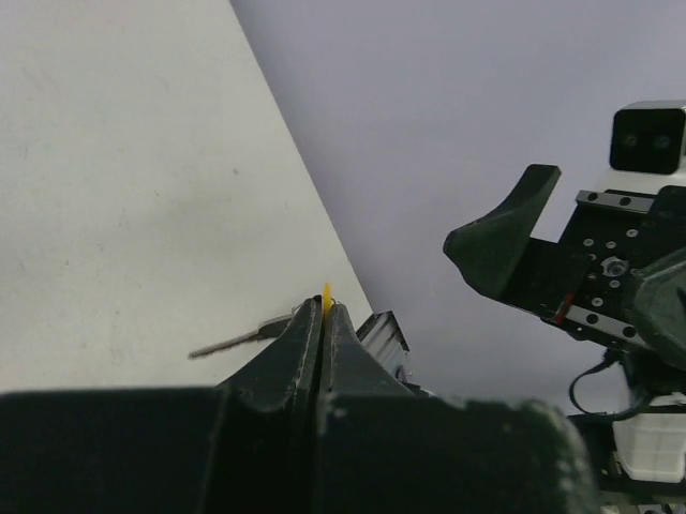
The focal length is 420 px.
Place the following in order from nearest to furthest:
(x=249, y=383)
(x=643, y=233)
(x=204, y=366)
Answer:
(x=249, y=383) → (x=643, y=233) → (x=204, y=366)

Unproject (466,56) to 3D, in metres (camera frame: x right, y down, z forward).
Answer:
(0.194, -0.317, 0.644)

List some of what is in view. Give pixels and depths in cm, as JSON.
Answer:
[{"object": "small silver key", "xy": [241, 338], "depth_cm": 52.6}]

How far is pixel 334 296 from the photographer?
71.8 centimetres

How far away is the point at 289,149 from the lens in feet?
2.413

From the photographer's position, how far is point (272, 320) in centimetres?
57.3

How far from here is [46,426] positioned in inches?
1.28

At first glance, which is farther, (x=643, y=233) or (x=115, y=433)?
(x=643, y=233)

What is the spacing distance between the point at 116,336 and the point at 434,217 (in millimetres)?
540

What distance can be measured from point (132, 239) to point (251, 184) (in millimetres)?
221

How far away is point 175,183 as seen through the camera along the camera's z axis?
510mm

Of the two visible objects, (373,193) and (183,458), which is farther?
(373,193)

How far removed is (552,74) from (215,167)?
0.499 metres

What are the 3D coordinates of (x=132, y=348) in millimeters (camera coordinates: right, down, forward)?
(-204, 85, 409)

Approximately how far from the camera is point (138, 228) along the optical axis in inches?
17.85

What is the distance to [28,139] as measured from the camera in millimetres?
387

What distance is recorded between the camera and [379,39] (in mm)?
690

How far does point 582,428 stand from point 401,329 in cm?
41.3
